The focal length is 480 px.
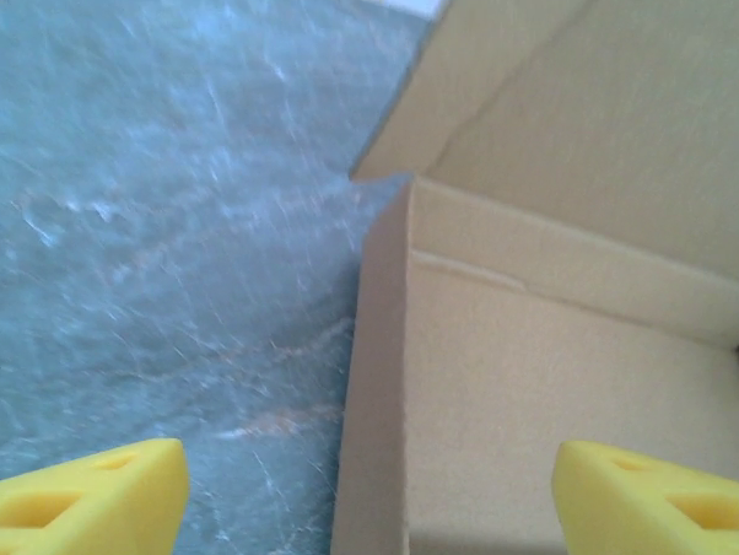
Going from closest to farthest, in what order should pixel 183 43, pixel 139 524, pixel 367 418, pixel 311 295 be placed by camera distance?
1. pixel 139 524
2. pixel 367 418
3. pixel 311 295
4. pixel 183 43

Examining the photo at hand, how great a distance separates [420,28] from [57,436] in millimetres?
347

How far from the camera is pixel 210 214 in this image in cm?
23.6

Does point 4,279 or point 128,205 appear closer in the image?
point 4,279

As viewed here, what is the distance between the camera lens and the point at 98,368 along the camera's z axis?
18.9 cm

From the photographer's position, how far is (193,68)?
10.73 inches

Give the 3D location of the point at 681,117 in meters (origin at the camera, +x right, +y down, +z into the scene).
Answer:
(0.109, -0.056, 0.169)

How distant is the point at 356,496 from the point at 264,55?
0.837 feet

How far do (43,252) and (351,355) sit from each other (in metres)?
0.141

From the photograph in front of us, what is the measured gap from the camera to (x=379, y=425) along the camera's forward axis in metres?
0.171

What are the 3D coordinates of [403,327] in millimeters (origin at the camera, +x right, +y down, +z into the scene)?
(12, 18, 175)

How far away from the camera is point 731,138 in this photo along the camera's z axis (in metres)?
0.175

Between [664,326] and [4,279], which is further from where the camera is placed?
[664,326]

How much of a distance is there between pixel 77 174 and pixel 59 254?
1.67 inches

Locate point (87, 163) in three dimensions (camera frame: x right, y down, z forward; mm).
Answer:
(-133, -54, 225)

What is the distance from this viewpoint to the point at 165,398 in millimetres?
192

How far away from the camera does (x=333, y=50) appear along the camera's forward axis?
1.048ft

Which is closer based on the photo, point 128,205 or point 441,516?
point 441,516

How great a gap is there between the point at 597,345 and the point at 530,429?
73mm

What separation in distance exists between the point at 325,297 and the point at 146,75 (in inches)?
6.17

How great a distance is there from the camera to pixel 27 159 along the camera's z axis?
21.6cm

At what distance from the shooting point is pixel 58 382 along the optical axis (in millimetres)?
182

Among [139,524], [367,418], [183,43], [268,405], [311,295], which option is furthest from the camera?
[183,43]
